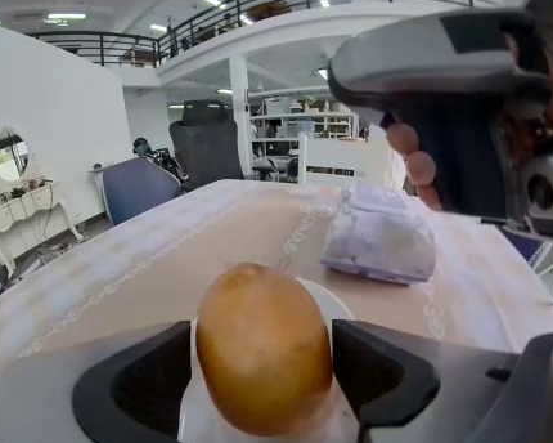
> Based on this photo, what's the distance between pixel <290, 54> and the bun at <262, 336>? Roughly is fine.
443 cm
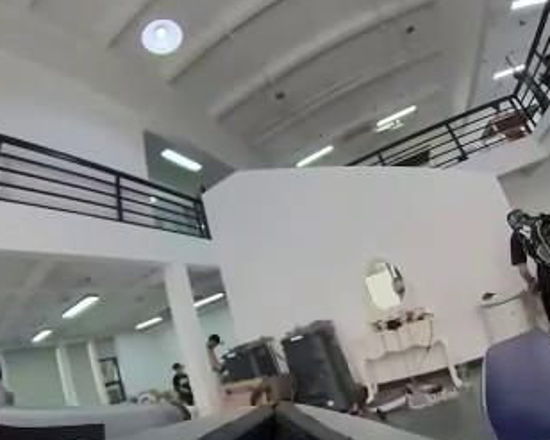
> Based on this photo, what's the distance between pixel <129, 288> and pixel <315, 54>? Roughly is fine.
518 cm
